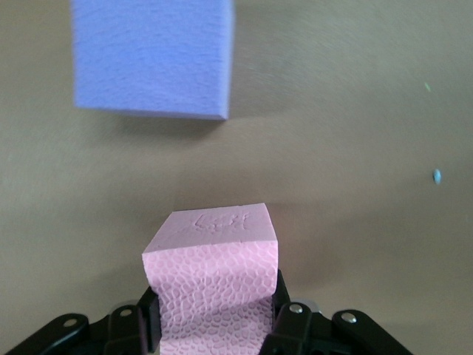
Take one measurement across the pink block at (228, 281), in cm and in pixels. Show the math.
Real size ≈ 5.5 cm
Edges: (153, 288), (276, 277)
Size in pixels = √((276 - 153)² + (288 - 277)²) = 123 px
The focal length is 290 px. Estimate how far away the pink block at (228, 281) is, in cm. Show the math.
Distance from the camera = focal length × real size / size in pixels = 290 × 5.5 / 123 = 13.0 cm
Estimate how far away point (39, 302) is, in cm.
19.5
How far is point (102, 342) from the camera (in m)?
0.103
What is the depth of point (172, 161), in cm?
17.7
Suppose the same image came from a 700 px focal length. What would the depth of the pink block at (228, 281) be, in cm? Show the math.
Distance from the camera = focal length × real size / size in pixels = 700 × 5.5 / 123 = 31.3 cm
